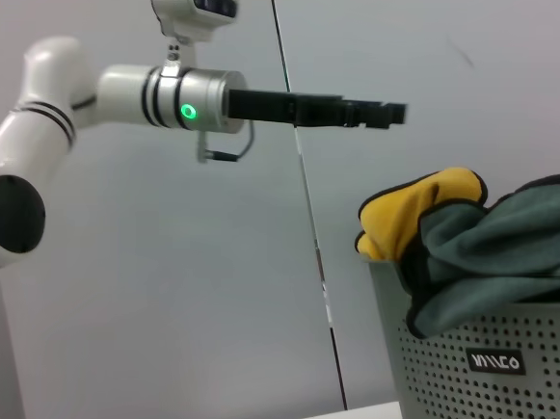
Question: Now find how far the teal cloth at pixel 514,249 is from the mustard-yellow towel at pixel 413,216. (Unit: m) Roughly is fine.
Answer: 0.12 metres

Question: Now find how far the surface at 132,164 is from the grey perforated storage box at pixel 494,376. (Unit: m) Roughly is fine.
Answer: 0.49 metres

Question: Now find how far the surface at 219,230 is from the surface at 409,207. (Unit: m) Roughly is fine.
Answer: 0.28 metres

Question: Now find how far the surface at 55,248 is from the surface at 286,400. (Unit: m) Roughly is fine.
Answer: 0.36 metres

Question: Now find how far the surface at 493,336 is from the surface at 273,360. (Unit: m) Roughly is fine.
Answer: 0.35 metres

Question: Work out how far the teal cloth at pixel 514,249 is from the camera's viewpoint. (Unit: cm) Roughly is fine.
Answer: 45 centimetres

